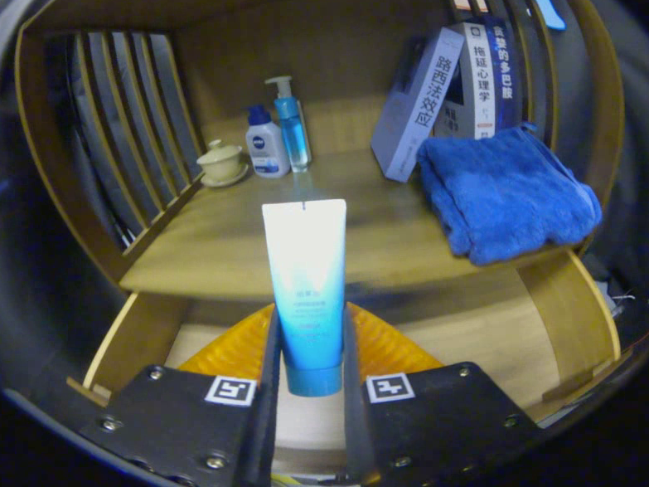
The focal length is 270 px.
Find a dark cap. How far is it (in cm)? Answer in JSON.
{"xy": [257, 115], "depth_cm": 38.7}
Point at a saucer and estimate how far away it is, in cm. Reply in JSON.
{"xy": [226, 182], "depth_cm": 43.3}
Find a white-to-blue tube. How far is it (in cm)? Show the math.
Position in the image: (307, 286)
Endpoints: (274, 298), (344, 298)
Size in the image = 344 − 274 = 70 px
True size ≈ 3.3 cm
Distance from the camera = focal length × true size ÷ size in the image = 270 × 3.3 ÷ 70 = 12.7 cm
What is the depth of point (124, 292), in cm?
24.6
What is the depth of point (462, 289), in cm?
30.3
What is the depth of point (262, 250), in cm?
27.3
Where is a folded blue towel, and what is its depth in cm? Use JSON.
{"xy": [506, 199], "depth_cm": 18.2}
